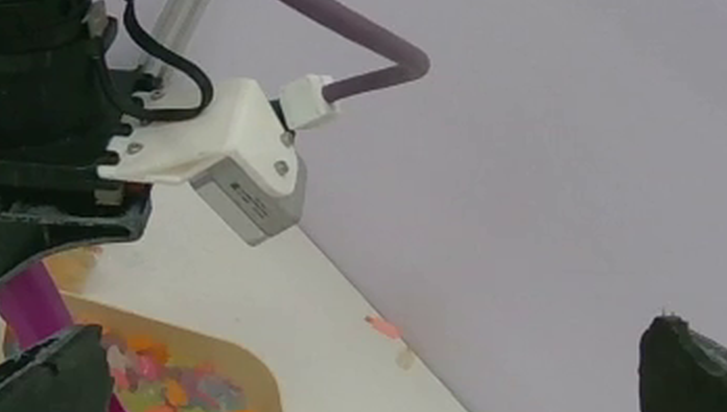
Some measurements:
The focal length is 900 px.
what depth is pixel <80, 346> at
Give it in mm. 136 mm
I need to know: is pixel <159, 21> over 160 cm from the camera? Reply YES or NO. NO
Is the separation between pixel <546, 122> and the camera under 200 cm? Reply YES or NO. YES
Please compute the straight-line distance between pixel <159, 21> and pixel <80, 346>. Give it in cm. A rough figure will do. 96 cm
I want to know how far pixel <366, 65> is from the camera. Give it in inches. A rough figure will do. 35 in
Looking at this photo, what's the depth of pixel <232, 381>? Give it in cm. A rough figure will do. 64 cm
